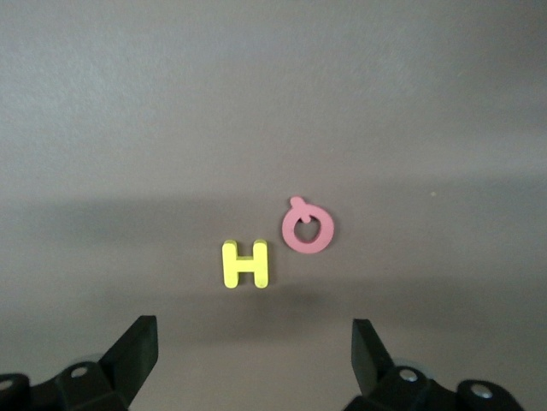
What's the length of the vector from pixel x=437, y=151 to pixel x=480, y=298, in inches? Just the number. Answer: 4.1
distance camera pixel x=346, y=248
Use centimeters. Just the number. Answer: 22.0
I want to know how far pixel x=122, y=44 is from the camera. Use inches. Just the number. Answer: 7.8
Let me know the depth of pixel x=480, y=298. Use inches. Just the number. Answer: 8.8
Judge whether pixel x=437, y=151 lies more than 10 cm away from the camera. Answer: yes
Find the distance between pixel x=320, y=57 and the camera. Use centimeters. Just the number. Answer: 19.5
